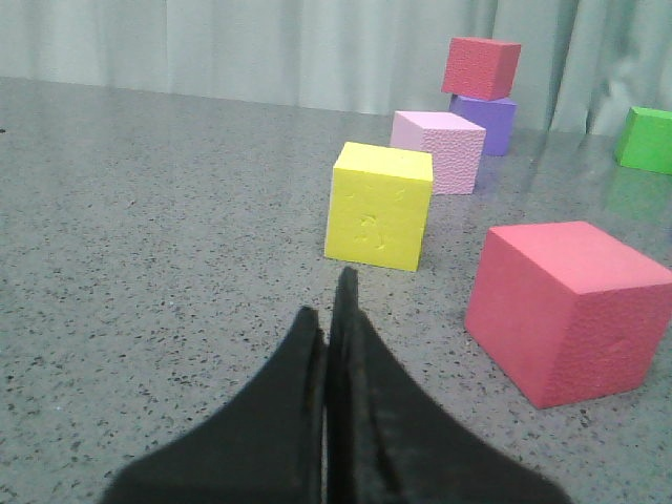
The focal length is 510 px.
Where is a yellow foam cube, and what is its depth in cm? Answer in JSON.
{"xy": [381, 184], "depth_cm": 30.3}
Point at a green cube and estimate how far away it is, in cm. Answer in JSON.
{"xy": [645, 146], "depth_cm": 59.1}
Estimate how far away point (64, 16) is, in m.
0.684
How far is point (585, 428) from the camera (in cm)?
21.6
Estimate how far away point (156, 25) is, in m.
0.687
